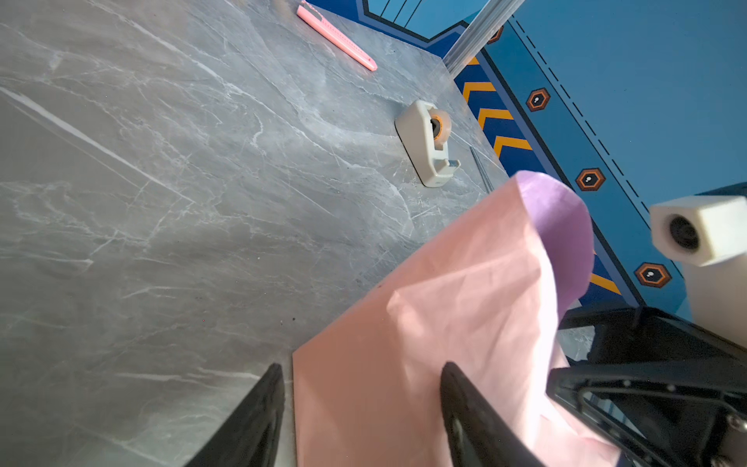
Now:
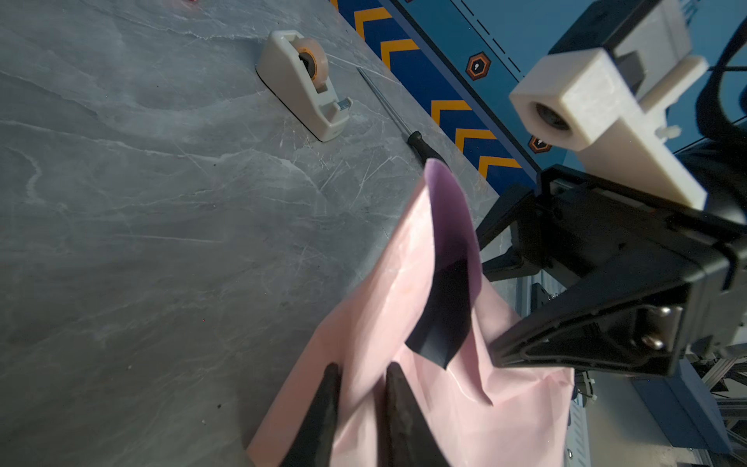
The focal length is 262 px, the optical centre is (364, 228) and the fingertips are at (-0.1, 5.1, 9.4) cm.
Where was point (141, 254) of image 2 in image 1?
[289, 198]
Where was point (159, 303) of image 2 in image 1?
[287, 231]
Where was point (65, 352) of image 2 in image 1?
[234, 229]
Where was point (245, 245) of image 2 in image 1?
[348, 226]
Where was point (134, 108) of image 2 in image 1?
[317, 117]
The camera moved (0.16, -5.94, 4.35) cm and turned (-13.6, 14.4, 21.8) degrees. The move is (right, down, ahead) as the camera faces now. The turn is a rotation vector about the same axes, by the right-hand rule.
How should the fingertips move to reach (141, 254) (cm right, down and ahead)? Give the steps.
Match in image 1: (289, 198)
Lens distortion: small
With the camera's turn undone = (289, 198) rotated by (13.6, -14.4, -21.8) degrees = (186, 176)
Shift in y = 176 - 254 = -78 px
Pixels from centre = 176 - 228 = -52 px
Depth = (focal length · move down - pixels from centre · move ahead) / shift = (262 · (-5.94) - (-52) · 4.35) / (-78) = (-1556.28 - (-226.2)) / (-78) = -1330.08 / (-78) = 17.1 cm
Right of the camera = (x - centre x) · depth / focal length = (141 - 364) · 17.1 / 262 = -14.6 cm
Down from the camera = (y - centre y) · depth / focal length = (254 - 228) · 17.1 / 262 = 1.7 cm
From the fingertips = (right, down, depth) - fingertips = (-14.6, 1.7, 17.1) - (-0.1, 5.1, 9.4) = (-14.5, -3.4, 7.7) cm
If I closed now, would that point be between the fingertips? no
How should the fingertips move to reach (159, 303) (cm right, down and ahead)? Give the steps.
Match in image 1: (287, 231)
Lens distortion: small
With the camera's turn undone = (287, 231) rotated by (13.6, -14.4, -21.8) degrees = (203, 212)
Shift in y = 212 - 303 = -91 px
Pixels from centre = 212 - 228 = -16 px
Depth = (focal length · move down - pixels from centre · move ahead) / shift = (262 · (-5.94) - (-16) · 4.35) / (-91) = (-1556.28 - (-69.6)) / (-91) = -1486.68 / (-91) = 16.3 cm
Right of the camera ≈ -12.7 cm
Down from the camera ≈ 4.4 cm
From the fingertips = (right, down, depth) - fingertips = (-12.7, 4.4, 16.3) - (-0.1, 5.1, 9.4) = (-12.6, -0.7, 6.9) cm
If I closed now, would that point be between the fingertips? no
